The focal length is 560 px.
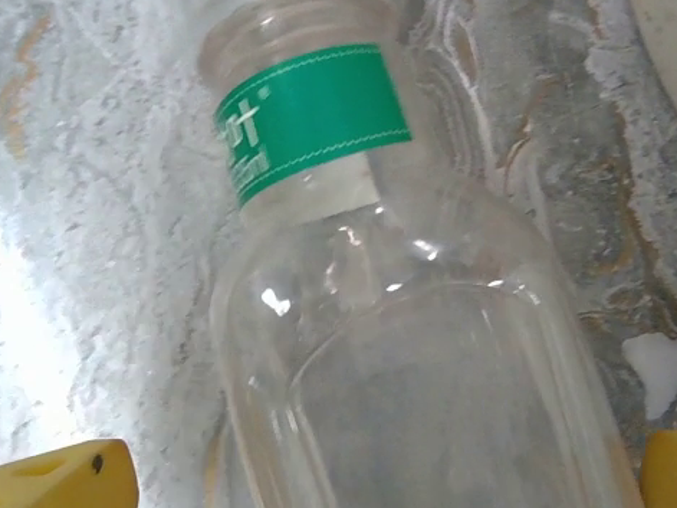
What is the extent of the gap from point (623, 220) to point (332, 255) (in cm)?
7.4

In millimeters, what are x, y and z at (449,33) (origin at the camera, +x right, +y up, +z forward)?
(27, 54, 137)

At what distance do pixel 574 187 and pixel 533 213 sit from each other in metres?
0.01

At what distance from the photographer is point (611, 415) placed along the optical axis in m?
0.14

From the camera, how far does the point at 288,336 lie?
0.430 feet

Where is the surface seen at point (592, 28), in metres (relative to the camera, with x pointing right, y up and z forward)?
(0.065, 0.058, 0.138)

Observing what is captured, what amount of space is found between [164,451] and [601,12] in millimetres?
152

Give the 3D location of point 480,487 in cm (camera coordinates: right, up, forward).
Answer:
(3.4, -5.5, 13.1)

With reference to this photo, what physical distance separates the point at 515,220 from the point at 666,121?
0.05 m

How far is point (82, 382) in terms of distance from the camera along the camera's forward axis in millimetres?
131

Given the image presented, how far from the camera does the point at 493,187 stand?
5.36 inches

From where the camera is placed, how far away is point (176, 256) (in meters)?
0.13

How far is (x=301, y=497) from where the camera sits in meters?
0.13

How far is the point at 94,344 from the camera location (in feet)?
0.43

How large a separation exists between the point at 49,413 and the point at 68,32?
8.7 centimetres

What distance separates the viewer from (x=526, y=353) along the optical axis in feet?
0.43

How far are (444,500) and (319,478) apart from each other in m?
0.03

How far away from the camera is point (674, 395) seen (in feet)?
0.45
